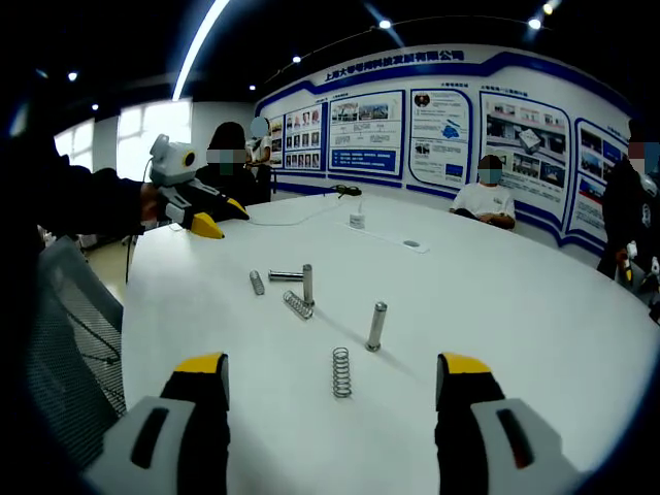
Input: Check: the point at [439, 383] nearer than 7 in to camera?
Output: yep
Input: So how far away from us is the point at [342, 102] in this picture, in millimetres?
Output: about 2405 mm
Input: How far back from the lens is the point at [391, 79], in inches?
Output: about 72.1 in
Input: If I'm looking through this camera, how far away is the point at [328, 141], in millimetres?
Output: about 2804 mm
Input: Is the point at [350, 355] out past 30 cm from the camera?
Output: nope
